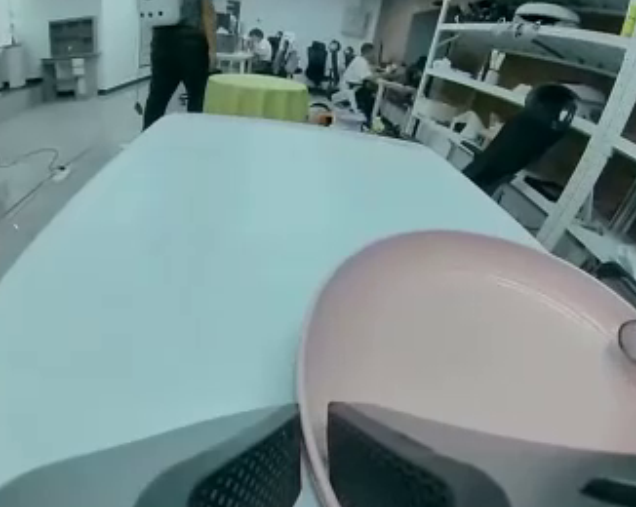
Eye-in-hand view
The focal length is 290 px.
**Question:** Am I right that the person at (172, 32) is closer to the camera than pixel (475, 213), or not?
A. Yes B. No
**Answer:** B

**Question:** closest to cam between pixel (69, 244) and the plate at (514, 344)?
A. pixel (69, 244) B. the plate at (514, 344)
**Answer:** B

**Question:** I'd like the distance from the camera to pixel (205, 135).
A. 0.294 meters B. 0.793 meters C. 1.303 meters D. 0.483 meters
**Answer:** D

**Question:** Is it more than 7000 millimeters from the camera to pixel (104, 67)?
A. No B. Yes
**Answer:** A

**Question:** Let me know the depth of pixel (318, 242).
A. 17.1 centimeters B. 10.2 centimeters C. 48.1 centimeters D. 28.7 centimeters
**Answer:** D

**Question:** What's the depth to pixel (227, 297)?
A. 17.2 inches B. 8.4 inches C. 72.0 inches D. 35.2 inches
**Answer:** B

